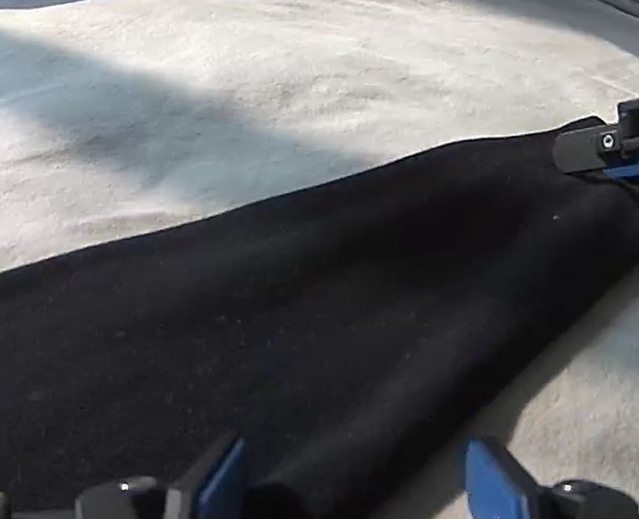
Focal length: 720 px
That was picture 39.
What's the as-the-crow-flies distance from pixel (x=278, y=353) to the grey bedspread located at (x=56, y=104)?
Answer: 18.6 cm.
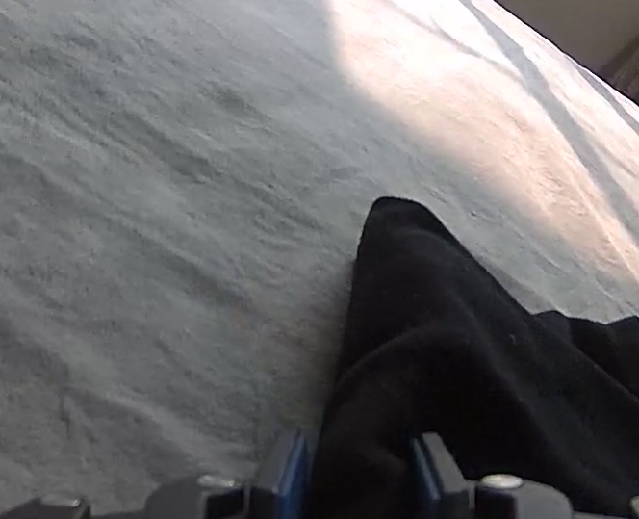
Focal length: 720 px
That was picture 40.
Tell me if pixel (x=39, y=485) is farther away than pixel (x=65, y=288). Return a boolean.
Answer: False
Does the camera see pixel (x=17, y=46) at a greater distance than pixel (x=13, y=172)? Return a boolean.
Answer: True
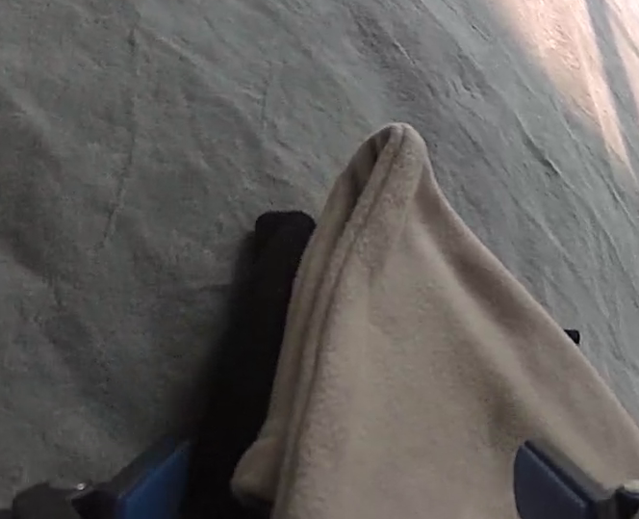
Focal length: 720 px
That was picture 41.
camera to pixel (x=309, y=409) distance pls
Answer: 14.4 cm.
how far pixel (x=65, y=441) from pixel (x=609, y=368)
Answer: 27.5 cm.
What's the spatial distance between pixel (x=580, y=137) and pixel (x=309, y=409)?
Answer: 35.6 cm.
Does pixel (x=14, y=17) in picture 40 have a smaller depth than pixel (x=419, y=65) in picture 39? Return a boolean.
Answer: True
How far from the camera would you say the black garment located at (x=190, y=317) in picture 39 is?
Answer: 21.0 cm.
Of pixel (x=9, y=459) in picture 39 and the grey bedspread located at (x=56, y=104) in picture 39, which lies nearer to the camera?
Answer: Pixel (x=9, y=459) in picture 39.
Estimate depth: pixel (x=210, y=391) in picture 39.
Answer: 18.7 cm.
